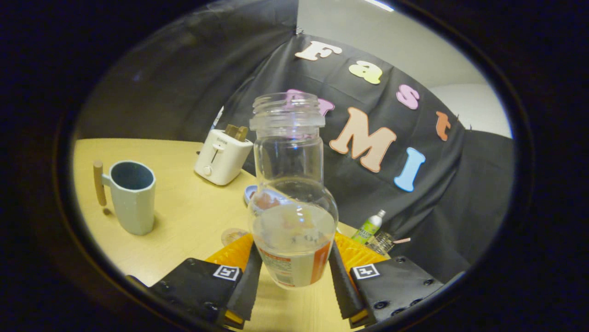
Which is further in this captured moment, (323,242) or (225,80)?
(225,80)

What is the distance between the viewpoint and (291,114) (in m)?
0.076

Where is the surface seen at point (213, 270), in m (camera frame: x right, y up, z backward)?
(-0.050, -0.067, -0.060)

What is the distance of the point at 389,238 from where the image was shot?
1.624ft

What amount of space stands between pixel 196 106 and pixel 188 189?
682 millimetres

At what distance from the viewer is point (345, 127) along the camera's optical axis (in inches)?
33.68

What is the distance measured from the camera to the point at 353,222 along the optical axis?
0.854 m

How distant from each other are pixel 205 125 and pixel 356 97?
3.459 feet

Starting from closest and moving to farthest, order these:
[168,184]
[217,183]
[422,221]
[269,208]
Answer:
[269,208] → [168,184] → [217,183] → [422,221]

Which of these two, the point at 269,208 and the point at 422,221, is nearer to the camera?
the point at 269,208

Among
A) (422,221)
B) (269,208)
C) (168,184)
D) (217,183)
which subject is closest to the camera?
(269,208)

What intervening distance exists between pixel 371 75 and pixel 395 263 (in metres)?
1.289

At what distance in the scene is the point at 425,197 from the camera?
74.3 centimetres

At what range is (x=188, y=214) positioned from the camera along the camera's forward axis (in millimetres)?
262

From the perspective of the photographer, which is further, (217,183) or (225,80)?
(225,80)

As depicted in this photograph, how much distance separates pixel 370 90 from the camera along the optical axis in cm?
82.3

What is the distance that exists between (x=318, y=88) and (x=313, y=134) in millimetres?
1016

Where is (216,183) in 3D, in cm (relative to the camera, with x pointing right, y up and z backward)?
(-27.8, -4.6, -45.9)

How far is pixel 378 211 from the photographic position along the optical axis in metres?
0.812

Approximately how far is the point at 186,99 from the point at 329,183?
3.348 feet

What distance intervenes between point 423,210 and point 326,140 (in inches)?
34.52

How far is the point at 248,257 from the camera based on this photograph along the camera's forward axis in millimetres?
91

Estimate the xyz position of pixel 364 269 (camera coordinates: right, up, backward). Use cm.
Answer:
(3.9, -6.6, -6.4)
